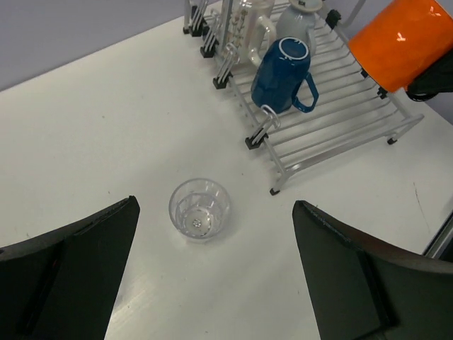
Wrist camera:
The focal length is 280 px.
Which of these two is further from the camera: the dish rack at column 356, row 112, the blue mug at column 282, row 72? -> dish rack
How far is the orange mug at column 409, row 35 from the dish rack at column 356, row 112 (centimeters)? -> 32.0
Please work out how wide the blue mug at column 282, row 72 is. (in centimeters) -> 8.9
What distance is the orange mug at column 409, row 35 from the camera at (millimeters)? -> 294
